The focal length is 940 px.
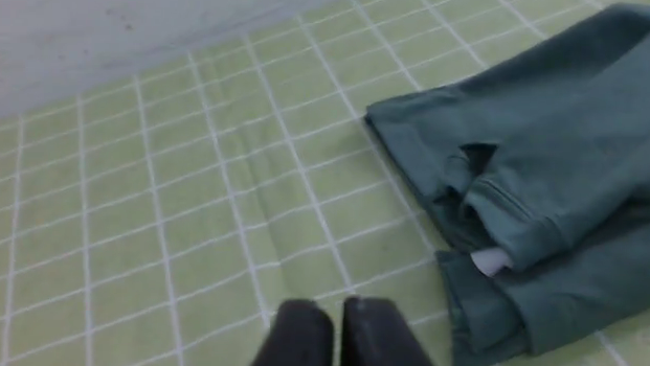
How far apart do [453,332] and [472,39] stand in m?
0.300

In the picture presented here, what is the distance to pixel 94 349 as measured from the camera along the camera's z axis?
0.522m

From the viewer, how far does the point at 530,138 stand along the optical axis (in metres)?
0.512

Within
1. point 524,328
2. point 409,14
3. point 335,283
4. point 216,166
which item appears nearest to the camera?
point 524,328

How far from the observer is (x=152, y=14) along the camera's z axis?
755 mm

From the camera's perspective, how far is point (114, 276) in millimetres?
571

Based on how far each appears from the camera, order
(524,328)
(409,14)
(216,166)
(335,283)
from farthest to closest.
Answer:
(409,14)
(216,166)
(335,283)
(524,328)

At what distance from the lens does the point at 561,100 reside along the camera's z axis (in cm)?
58.4

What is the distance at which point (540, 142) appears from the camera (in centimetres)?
50.7

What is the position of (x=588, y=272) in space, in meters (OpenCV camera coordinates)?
(0.120, 0.041, 0.435)

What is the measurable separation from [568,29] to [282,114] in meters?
0.207

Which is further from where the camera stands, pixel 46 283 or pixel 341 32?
pixel 341 32

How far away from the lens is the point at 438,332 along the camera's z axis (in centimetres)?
47.1

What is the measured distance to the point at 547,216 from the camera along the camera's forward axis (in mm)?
448

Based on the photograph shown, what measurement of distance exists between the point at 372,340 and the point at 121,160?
23.64 inches

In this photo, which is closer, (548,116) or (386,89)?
(548,116)

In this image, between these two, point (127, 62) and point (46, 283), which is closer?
point (46, 283)

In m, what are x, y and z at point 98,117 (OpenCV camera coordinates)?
(-0.179, -0.052, 0.747)

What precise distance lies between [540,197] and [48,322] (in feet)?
0.942

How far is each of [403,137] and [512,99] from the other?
0.243ft

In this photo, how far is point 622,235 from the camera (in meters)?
0.447

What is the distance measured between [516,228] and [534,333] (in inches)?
2.12

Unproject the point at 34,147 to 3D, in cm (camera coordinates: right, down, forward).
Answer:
(-22.5, -2.7, 73.1)
